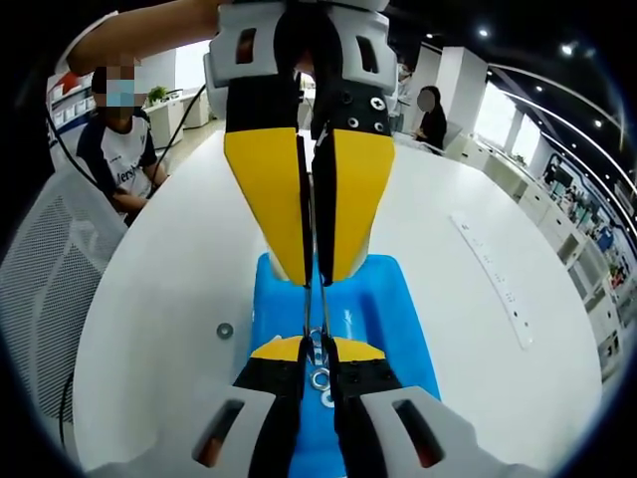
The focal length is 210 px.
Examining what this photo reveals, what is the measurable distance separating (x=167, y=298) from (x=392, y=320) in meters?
0.223

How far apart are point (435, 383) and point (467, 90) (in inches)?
178.34

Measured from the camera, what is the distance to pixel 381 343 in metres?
0.172

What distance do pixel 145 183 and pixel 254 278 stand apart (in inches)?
32.03

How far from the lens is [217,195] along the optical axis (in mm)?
306

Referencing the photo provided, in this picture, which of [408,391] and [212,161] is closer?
[408,391]

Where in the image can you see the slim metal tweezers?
(308, 312)

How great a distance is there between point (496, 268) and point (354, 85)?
38.3 cm

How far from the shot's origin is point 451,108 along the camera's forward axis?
8.774 feet

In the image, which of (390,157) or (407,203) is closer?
(390,157)

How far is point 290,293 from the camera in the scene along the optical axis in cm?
19.8

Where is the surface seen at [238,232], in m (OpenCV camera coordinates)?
(-0.105, -0.014, 0.255)

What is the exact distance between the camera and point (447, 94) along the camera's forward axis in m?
2.592

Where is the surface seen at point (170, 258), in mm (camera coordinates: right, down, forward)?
(-181, 18, 207)

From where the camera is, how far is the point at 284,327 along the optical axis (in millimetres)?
175

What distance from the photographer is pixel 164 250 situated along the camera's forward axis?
213mm

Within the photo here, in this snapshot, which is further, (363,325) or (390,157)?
(363,325)

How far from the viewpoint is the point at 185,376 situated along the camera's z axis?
0.123 metres
